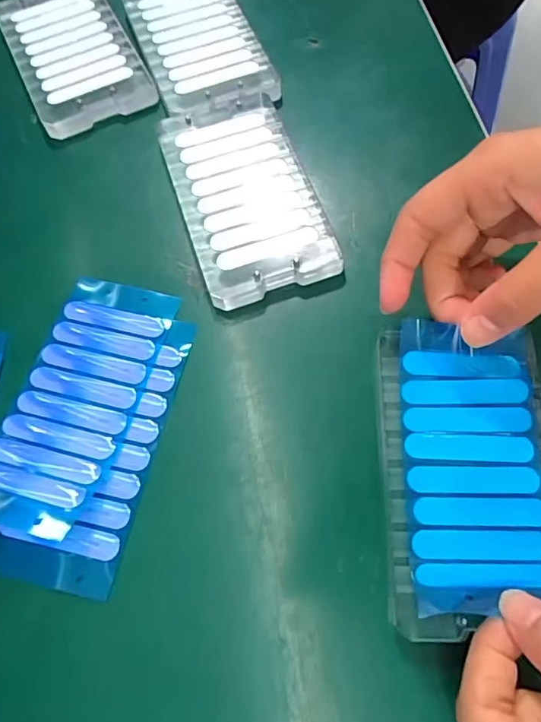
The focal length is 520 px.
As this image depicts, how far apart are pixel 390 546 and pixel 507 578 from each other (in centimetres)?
4.2

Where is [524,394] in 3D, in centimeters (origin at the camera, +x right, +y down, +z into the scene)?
(10.8, 1.3, 21.4)

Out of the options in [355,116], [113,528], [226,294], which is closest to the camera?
[113,528]

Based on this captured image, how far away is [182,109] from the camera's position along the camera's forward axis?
29.3 centimetres

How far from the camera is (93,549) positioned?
0.221m

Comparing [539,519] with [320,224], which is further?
[320,224]

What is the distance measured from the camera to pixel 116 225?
282 millimetres

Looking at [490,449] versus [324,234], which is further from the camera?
[324,234]

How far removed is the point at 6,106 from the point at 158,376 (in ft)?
0.671

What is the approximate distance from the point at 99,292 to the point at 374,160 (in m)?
0.163

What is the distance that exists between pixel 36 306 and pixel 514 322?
222 mm

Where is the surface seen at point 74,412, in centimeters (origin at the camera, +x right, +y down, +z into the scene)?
(-8.7, 2.2, 24.1)

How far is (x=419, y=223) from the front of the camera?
0.204 meters

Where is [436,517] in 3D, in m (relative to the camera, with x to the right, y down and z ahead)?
(0.065, 0.060, 0.204)

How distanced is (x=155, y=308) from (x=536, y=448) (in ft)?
0.601

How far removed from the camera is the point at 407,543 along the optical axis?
20.2 cm

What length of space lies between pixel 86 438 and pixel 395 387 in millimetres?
137

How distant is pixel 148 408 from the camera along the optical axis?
24.1cm

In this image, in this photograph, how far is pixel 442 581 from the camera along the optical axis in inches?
7.50

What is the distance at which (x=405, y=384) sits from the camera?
0.732ft

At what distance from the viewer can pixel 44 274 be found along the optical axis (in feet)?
0.902

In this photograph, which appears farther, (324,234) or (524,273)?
(324,234)

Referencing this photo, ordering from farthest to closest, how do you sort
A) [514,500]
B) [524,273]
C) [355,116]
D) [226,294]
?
1. [355,116]
2. [226,294]
3. [514,500]
4. [524,273]
